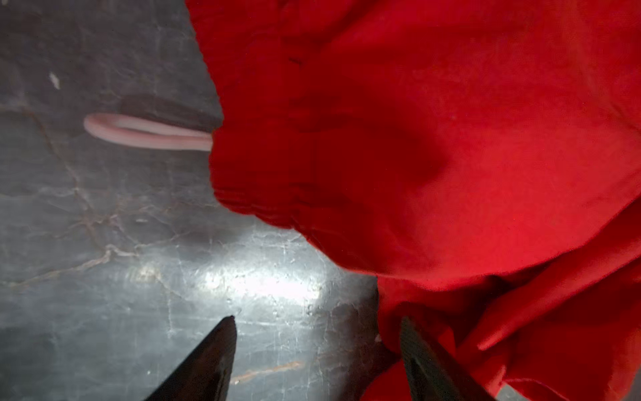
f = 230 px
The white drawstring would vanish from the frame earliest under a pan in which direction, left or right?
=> right
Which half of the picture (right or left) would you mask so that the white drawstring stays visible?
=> right
